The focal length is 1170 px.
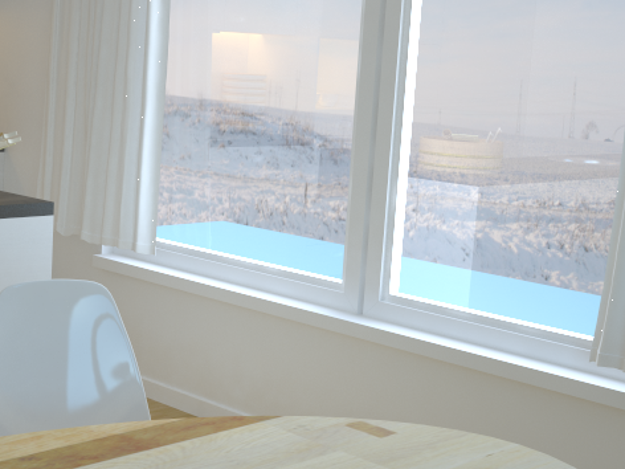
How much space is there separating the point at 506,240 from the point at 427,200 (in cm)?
32

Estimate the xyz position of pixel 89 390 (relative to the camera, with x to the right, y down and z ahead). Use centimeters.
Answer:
(-49, 35, 257)

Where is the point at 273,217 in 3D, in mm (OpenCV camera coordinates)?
(-147, -62, 4392)

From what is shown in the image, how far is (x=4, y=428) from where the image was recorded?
2.46 m

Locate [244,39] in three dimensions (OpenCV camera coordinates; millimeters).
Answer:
(-259, -739, 4431)

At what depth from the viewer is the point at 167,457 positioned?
1.98 metres

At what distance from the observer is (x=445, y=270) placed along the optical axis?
3.90 meters

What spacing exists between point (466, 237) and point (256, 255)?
0.95 m

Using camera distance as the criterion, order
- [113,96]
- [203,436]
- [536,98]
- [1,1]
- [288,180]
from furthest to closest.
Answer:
[1,1] → [113,96] → [288,180] → [536,98] → [203,436]

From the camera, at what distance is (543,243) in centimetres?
366

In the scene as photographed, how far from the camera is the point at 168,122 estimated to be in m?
4.74

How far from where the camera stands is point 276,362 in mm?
4305

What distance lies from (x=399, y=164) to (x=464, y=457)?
196 centimetres

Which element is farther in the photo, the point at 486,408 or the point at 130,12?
the point at 130,12

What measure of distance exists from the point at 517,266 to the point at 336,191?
2.48ft

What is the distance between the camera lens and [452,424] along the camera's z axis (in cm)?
381

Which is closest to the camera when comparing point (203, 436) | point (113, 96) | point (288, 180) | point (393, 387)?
point (203, 436)

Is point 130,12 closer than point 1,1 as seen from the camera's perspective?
Yes

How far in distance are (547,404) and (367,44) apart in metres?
1.33

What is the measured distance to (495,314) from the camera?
378 cm

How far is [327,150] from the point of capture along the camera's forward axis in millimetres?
4196

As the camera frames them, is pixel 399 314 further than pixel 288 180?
No

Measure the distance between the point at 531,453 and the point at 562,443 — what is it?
144 centimetres
